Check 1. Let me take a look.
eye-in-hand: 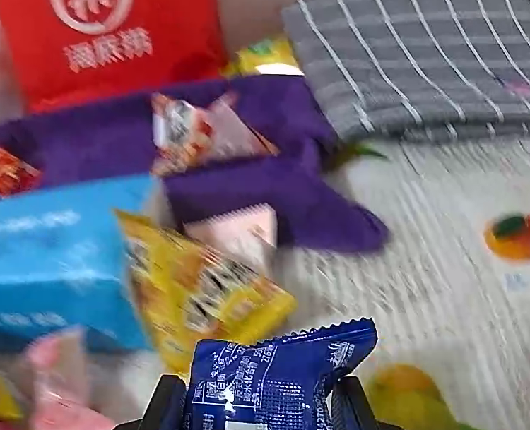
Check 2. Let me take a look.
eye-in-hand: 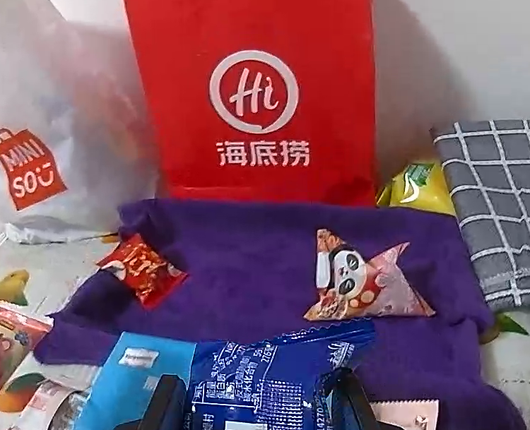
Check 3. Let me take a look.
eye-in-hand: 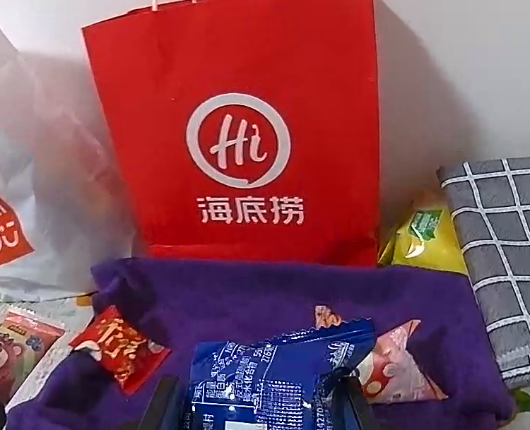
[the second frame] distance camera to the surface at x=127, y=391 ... 24 centimeters
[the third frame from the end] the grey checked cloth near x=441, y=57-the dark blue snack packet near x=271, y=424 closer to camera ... The dark blue snack packet
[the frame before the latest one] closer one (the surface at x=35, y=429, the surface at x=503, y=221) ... The surface at x=35, y=429
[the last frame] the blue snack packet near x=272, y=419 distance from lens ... 9 centimeters
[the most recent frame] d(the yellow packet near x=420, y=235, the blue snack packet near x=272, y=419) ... 33 centimeters
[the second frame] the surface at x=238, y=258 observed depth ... 44 centimeters
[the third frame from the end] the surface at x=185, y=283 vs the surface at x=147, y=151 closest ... The surface at x=185, y=283
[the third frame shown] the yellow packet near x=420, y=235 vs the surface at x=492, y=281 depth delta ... 7 centimeters
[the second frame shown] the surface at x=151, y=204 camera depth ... 48 centimeters
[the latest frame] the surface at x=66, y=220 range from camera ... 39 centimeters
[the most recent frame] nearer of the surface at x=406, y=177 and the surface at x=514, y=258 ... The surface at x=514, y=258
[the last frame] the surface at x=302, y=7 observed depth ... 29 centimeters
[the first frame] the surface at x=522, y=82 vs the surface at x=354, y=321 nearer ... The surface at x=354, y=321
